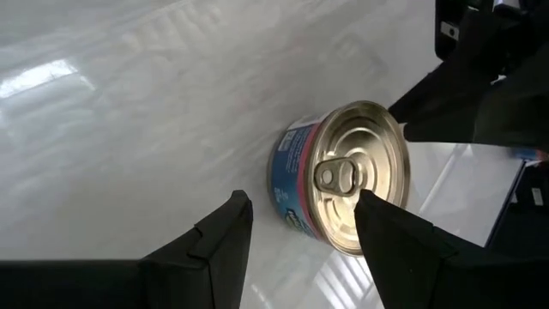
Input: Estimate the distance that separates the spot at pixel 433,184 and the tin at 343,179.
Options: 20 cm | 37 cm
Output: 20 cm
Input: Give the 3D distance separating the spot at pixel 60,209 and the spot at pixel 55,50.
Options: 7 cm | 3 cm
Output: 7 cm
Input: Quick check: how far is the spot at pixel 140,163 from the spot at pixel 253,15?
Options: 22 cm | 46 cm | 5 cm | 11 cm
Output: 11 cm
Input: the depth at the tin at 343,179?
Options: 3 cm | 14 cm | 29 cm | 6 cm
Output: 14 cm
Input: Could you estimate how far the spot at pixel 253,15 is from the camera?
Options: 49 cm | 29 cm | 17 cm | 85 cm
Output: 17 cm
